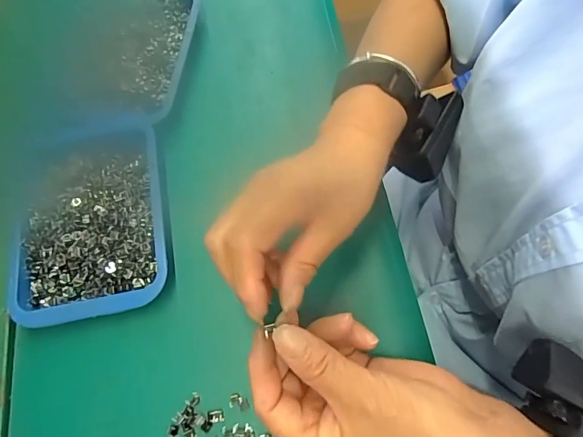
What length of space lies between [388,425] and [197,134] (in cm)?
31.2

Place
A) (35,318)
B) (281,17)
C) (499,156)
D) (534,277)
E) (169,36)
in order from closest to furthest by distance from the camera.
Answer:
(534,277) < (499,156) < (35,318) < (169,36) < (281,17)

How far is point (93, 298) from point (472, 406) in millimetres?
256

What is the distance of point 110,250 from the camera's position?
1.002 ft

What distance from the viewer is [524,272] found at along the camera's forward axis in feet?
0.812

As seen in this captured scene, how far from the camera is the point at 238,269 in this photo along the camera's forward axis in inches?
8.34

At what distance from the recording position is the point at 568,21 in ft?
0.667

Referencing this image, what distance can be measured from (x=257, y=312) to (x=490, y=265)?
18.6 cm

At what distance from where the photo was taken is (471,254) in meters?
0.327

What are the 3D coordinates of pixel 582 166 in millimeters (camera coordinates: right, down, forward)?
(153, -28, 213)

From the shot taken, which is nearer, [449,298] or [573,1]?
[573,1]

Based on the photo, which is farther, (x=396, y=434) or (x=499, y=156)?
(x=499, y=156)

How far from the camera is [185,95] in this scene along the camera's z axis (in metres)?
0.386

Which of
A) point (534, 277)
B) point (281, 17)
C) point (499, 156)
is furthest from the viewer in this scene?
point (281, 17)

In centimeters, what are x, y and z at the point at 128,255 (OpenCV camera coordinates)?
(-12.4, 2.7, 31.0)

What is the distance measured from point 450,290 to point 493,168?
15.6cm

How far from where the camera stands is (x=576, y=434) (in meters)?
0.210

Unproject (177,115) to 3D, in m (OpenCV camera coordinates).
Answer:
(-0.112, -0.102, 0.393)

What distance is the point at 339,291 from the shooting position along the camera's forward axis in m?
0.331

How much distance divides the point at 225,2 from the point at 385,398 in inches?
15.44

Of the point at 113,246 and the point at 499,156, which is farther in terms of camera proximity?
the point at 113,246

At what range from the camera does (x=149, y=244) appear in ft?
1.038

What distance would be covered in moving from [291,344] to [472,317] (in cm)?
23.4
